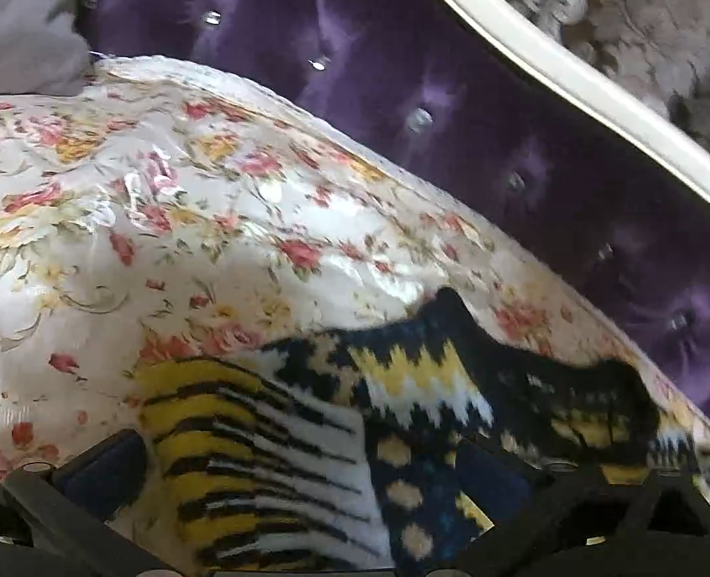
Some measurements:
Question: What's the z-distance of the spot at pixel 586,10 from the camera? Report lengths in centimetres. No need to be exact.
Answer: 36 centimetres

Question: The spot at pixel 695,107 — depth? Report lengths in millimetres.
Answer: 372 millimetres

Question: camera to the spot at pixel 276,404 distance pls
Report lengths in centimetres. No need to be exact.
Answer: 17 centimetres

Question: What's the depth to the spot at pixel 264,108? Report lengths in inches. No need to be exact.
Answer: 13 inches

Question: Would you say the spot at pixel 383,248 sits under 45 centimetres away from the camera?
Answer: yes

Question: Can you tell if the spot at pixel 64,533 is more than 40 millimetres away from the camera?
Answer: yes

